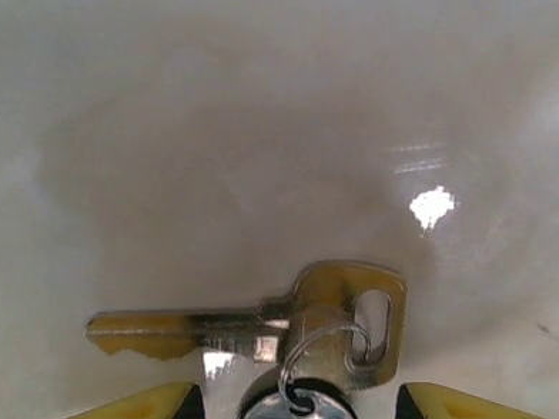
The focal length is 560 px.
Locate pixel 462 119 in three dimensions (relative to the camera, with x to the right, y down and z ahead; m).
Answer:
(0.029, -0.014, 0.088)

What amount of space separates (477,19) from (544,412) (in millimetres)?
78

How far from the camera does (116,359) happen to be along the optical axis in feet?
0.309

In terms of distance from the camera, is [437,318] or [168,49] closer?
[168,49]

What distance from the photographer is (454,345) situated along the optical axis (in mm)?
102

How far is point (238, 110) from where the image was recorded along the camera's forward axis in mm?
83

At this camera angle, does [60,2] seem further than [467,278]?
No

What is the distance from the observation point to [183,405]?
0.082 m

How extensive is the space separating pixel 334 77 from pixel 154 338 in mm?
51

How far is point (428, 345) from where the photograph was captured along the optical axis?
0.331ft

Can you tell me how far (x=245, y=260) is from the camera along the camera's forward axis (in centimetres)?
9.1

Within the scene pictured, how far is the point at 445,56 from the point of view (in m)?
0.084

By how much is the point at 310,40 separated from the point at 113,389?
0.066 meters

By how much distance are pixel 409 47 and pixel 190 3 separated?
3.3cm

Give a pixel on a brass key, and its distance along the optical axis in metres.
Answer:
(255, 328), 0.096 metres

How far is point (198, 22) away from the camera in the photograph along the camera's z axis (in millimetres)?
78

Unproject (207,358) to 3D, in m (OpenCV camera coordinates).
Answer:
(-0.012, 0.025, 0.096)

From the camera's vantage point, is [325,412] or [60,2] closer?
[60,2]
